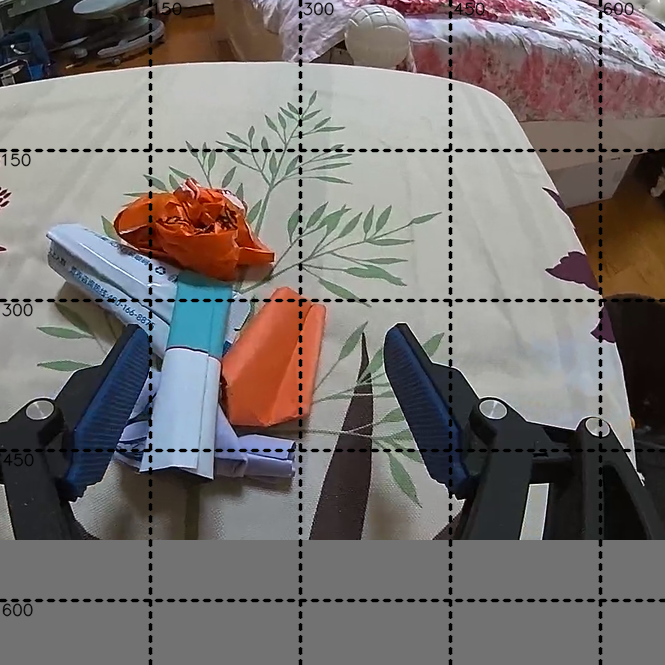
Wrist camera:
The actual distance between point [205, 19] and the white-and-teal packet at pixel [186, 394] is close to two hundred seventy-nine centimetres.
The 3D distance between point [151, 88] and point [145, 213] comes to twenty centimetres.
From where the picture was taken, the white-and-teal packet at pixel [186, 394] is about eleven centimetres away.
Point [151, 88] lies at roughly twenty-nine centimetres from the camera.
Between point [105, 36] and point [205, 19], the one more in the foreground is point [105, 36].
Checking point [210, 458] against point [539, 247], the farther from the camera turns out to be point [539, 247].
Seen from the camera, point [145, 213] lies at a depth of fifteen centimetres.
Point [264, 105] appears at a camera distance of twenty-seven centimetres.
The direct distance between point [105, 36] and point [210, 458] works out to two hundred sixty centimetres.
